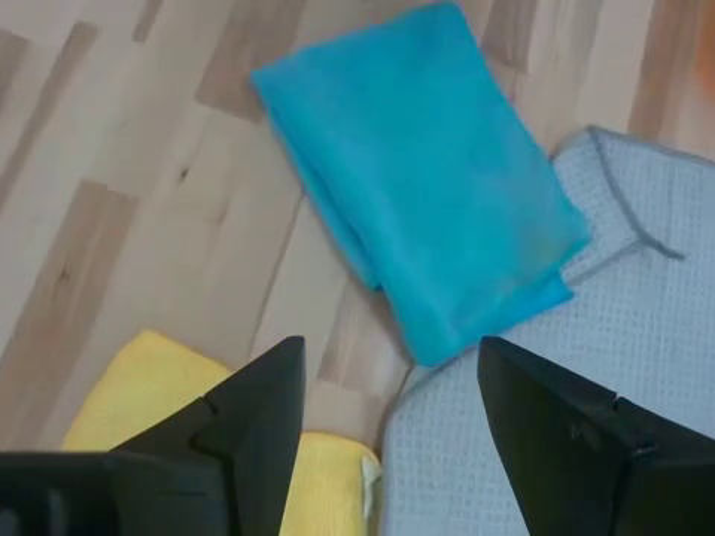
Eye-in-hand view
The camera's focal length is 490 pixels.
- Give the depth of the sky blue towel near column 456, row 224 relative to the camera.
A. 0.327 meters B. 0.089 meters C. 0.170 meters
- A
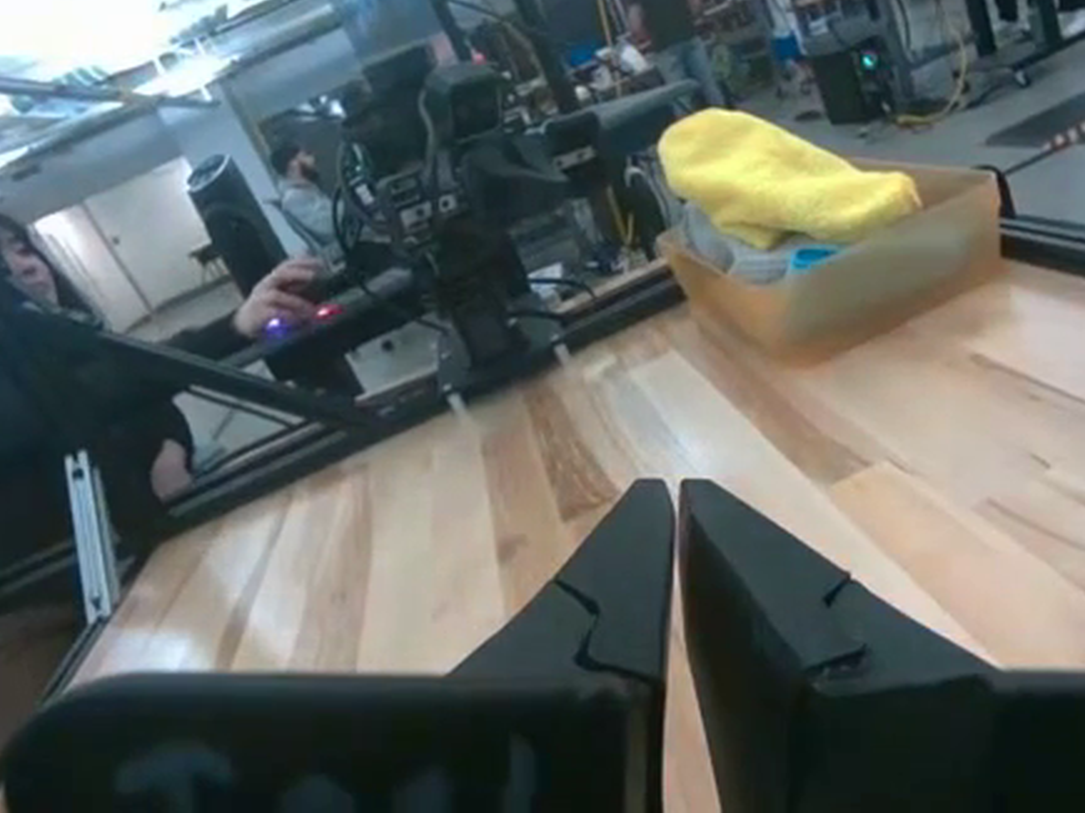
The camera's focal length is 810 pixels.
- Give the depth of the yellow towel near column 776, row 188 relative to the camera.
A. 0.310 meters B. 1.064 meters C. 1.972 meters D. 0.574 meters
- D
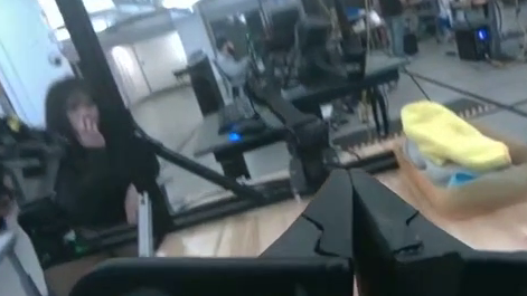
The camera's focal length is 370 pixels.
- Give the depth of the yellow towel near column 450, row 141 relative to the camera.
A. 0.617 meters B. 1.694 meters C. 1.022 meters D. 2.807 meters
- A
